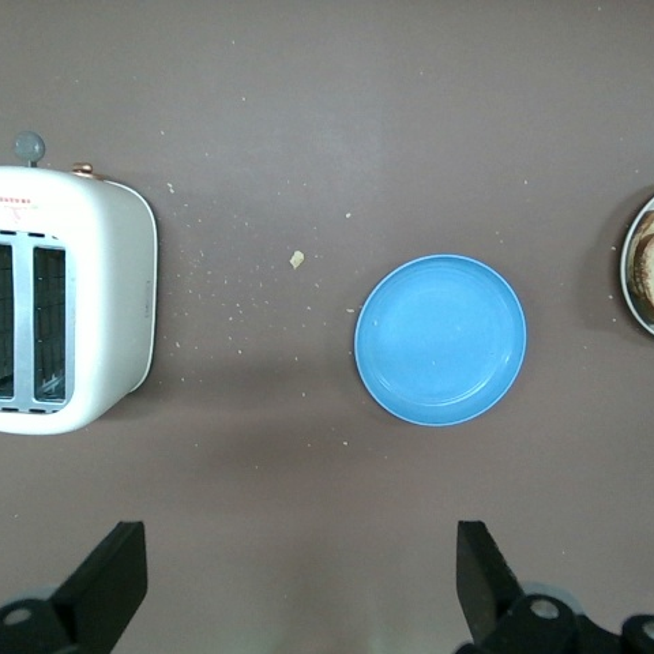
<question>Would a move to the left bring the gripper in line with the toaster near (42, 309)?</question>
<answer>yep</answer>
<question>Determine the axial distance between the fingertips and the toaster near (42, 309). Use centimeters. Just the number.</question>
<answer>28.6</answer>
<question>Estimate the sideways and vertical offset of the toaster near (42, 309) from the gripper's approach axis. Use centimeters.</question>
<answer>24.0 left / 5.7 up</answer>
